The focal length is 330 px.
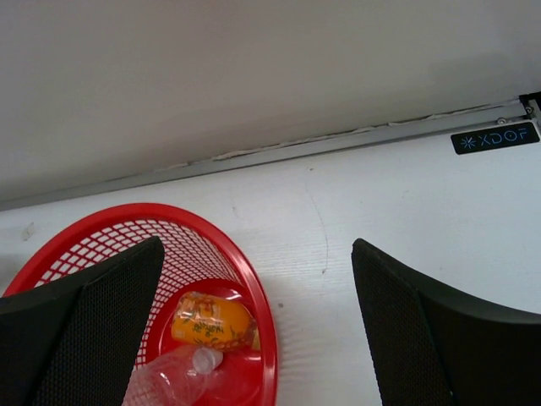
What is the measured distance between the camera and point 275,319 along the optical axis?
44.4 centimetres

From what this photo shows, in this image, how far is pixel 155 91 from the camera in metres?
0.408

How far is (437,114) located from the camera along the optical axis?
1.657ft

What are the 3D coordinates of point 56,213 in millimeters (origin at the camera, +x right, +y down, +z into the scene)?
(-382, 10, 583)

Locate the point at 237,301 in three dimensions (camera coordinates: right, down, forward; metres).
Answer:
(-0.045, 0.126, 0.446)

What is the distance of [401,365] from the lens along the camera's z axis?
0.093 m

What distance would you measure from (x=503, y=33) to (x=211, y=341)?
49.3cm

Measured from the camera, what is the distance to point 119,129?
47.0cm

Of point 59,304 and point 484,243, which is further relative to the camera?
point 484,243

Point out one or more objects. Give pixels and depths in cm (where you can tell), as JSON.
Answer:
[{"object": "stubby orange bottle", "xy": [211, 321], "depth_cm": 39.4}, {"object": "slim clear bottle", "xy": [169, 381]}]

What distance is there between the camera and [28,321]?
0.067 m

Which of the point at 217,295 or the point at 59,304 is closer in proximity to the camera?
the point at 59,304

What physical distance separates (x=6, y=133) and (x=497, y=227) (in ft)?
2.203

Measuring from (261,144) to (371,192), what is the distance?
19.0 centimetres

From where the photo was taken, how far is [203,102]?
43.7cm

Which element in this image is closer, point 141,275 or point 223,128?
point 141,275

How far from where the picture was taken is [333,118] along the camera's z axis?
496mm

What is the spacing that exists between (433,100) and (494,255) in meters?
0.229
